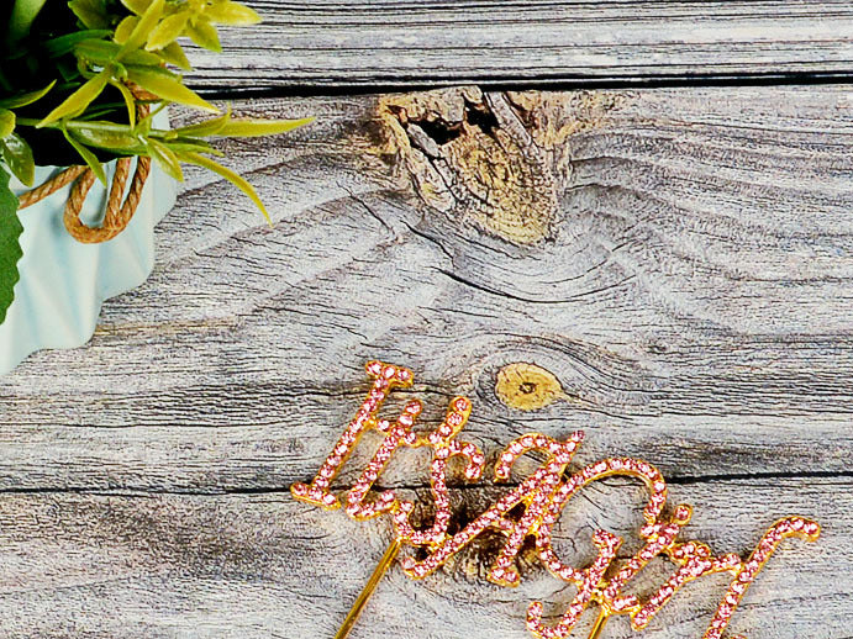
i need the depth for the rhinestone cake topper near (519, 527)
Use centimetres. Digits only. 38.6
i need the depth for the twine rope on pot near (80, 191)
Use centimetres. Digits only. 34.5
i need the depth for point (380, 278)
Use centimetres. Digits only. 40.3
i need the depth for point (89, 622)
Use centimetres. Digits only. 39.4
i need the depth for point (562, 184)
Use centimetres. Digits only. 40.5
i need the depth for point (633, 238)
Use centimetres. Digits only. 40.4
